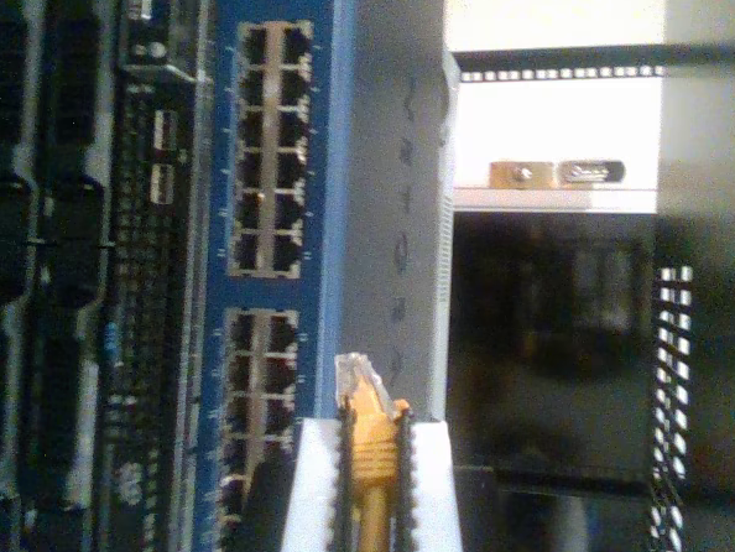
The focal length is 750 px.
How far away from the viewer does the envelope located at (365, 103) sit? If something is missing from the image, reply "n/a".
n/a

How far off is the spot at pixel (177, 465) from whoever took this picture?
10.0 inches

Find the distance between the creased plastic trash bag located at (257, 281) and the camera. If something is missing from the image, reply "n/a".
n/a

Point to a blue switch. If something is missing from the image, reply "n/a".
(330, 165)

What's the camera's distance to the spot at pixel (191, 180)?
10.2 inches

